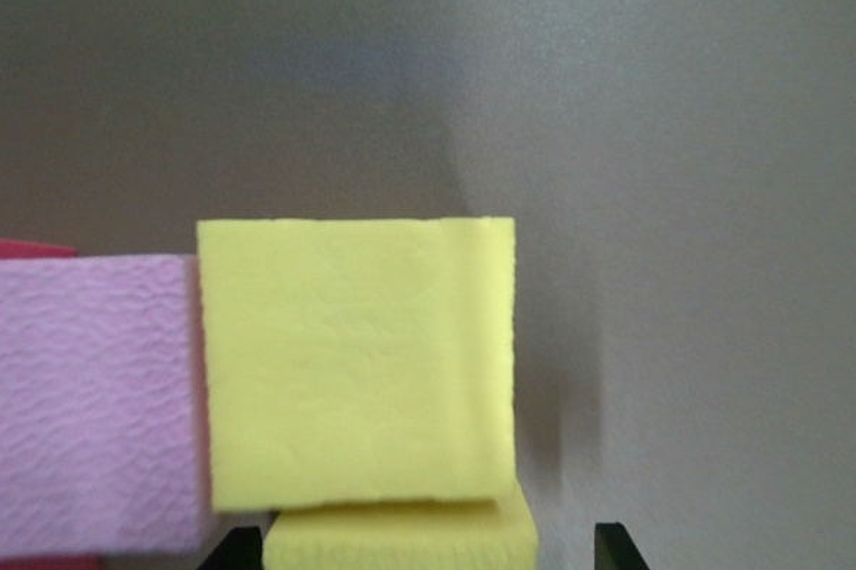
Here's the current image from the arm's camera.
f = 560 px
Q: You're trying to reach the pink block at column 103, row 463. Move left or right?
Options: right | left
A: left
